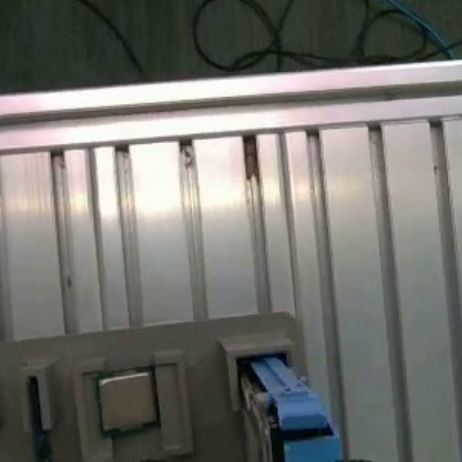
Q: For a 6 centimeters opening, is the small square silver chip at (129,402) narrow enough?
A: yes
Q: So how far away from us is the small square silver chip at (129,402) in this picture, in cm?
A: 35.7 centimeters
